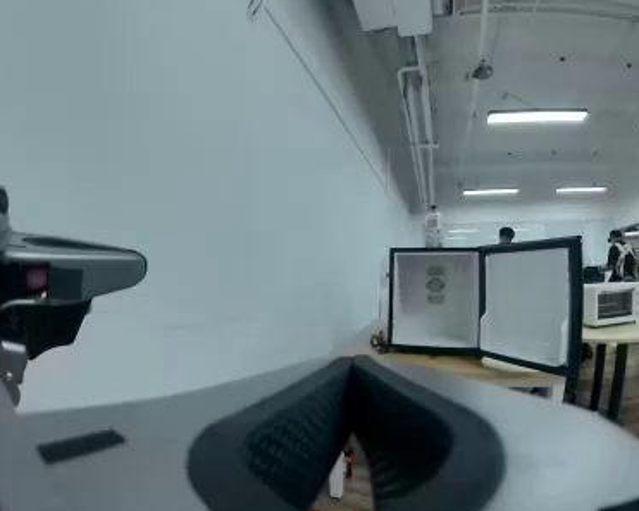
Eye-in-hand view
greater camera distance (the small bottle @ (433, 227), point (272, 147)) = small bottle @ (433, 227)
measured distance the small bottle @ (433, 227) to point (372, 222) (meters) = 1.4
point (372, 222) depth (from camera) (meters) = 2.5
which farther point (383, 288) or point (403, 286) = point (383, 288)
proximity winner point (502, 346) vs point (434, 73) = point (502, 346)
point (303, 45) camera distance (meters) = 1.1
